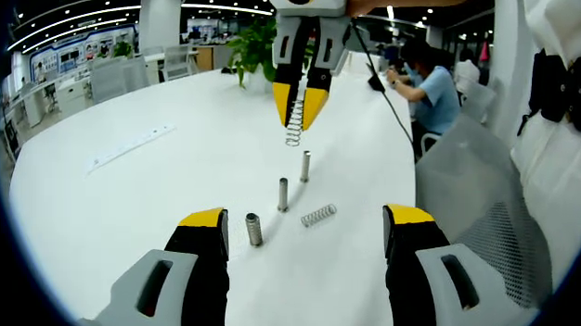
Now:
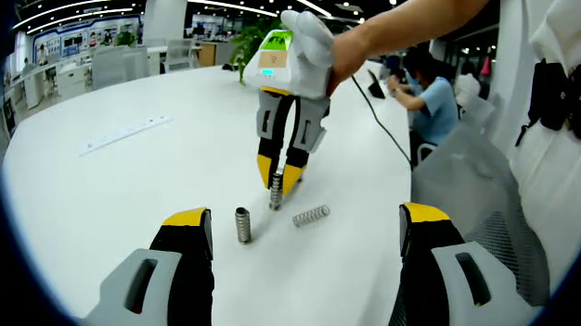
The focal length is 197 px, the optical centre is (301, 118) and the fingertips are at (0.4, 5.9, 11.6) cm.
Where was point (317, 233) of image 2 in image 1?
[325, 232]
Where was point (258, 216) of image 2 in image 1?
[267, 220]
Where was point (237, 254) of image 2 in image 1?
[249, 257]
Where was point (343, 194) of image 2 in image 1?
[349, 191]
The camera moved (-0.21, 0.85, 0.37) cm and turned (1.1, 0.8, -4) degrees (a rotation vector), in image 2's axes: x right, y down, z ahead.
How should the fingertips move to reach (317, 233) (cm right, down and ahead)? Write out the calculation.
Same point in image 1: (325, 232)
Lens distortion: too large to triangulate
Estimated depth ~ 22.7 cm
Right of the camera ~ 2.1 cm
Down from the camera ~ 15.1 cm
From the fingertips = (right, down, depth) - fingertips = (2.1, 15.1, 22.7) - (0.4, 5.9, 11.6) = (1.7, 9.2, 11.1) cm
Between the fingers? no
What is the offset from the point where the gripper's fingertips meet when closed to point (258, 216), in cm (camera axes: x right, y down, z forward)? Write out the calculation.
Same point in image 1: (267, 220)
Lens distortion: too large to triangulate
Estimated depth ~ 24.0 cm
Right of the camera ~ -5.9 cm
Down from the camera ~ 13.3 cm
From the fingertips = (right, down, depth) - fingertips = (-5.9, 13.3, 24.0) - (0.4, 5.9, 11.6) = (-6.3, 7.4, 12.4) cm
Between the fingers? no
